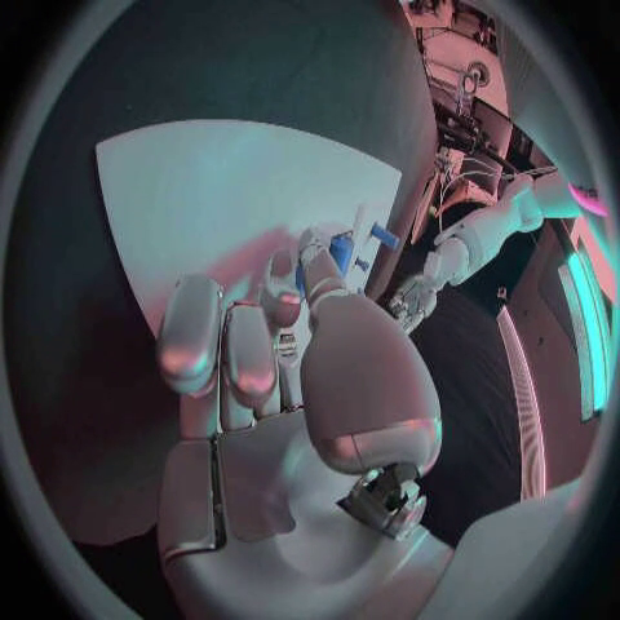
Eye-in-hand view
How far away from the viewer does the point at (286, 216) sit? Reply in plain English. The scene depth at the point at (286, 216) is 12.6 cm.
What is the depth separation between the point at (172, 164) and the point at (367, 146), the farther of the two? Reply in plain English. Taking the point at (172, 164) as the reference, the point at (367, 146) is farther away by 10.4 cm.
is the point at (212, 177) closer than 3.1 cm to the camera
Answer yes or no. no
